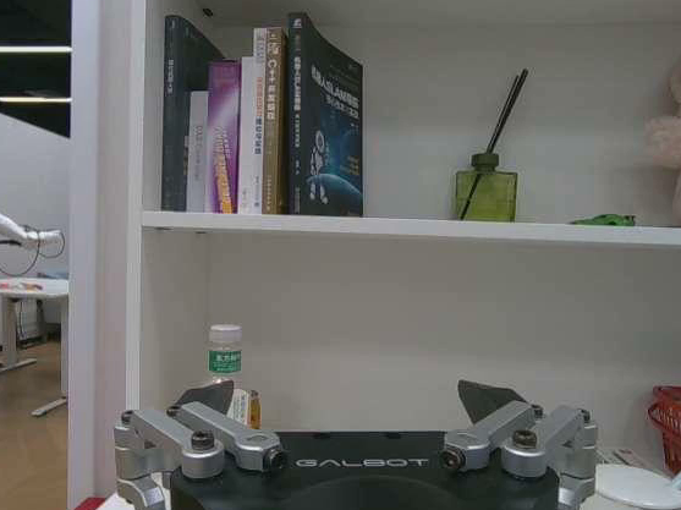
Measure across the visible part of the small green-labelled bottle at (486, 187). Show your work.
Physical size: about 9.0 cm
Opposite edges: (455, 187), (516, 187)
Size in pixels = 516 - 455 = 61 px
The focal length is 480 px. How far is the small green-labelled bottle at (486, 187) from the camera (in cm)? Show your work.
Distance = focal length * physical size / size in pixels = 480 * 9.0 / 61 = 70.8 cm
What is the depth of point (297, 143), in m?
0.60
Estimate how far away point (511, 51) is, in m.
0.75
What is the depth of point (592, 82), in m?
0.74
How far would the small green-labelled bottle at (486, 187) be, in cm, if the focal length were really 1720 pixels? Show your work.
Distance = focal length * physical size / size in pixels = 1720 * 9.0 / 61 = 253.8 cm
